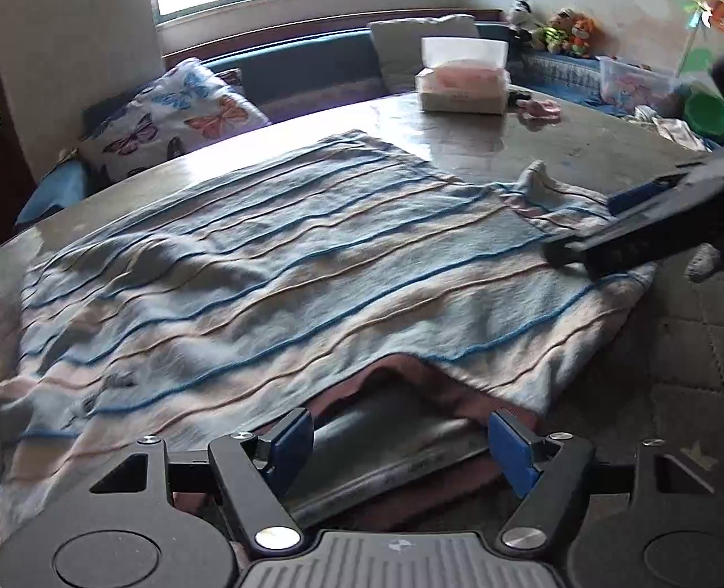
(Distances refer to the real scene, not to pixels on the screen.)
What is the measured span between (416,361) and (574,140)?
1.310 feet

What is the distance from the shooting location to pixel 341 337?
227 millimetres

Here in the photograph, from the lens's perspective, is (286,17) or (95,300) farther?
(286,17)

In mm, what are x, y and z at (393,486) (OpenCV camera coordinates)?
(11, 75, 153)

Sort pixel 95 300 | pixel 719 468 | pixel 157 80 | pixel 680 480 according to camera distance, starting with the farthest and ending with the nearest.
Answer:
pixel 157 80, pixel 95 300, pixel 719 468, pixel 680 480

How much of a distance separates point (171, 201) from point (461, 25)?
2.02m

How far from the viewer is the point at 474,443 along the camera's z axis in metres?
0.16

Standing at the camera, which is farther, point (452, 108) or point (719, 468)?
point (452, 108)

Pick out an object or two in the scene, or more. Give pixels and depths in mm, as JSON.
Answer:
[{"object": "small pink cloth", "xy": [541, 109], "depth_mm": 508}, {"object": "tissue box", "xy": [464, 84], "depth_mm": 518}, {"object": "butterfly cushion", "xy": [171, 115], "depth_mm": 1338}, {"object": "round table", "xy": [512, 138], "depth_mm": 446}]

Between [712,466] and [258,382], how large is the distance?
0.23 meters

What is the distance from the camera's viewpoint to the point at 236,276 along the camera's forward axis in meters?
0.29

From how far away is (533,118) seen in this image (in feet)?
1.68

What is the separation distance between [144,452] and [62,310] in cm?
28.5

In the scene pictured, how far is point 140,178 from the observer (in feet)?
1.69

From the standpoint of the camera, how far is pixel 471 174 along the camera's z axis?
0.37 meters

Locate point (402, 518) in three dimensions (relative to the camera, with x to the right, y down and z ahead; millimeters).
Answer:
(14, 84, 142)

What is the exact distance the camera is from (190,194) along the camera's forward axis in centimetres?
41.6

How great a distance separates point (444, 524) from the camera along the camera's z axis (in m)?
0.14
